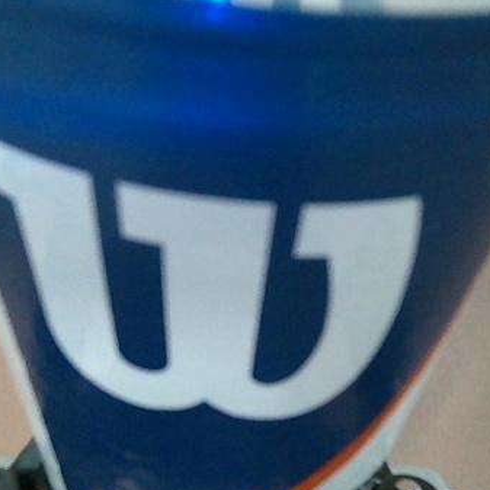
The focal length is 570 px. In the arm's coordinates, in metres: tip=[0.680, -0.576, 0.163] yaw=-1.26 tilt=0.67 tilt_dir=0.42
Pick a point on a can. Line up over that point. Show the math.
Can: pixel (213, 245)
Spot straight below the gripper: (210, 449)
Error right in the picture ≈ 0.020 m
Error up in the picture ≈ -0.010 m (measured in the arm's xy plane; from this camera angle, the point appears above the landing spot)
Picture right, in the arm's axes = (cos(yaw), sin(yaw)) = (cos(-1.26), sin(-1.26)) = (0.306, -0.952)
Picture up, in the arm's axes = (-sin(yaw), cos(yaw)) = (0.952, 0.306)
Move = error right × picture right + error up × picture up = 0.020 × (0.306, -0.952) + (-0.010) × (0.952, 0.306) = (-0.003, -0.022) m
Goal = tip + move = (0.680, -0.576) + (-0.003, -0.022) = (0.677, -0.598) m
Distance to move = √((-0.003)² + (-0.022)²) = 0.022 m
Lined up to begin with (within 0.02 m)? 0.022 ≥ 0.02, so no
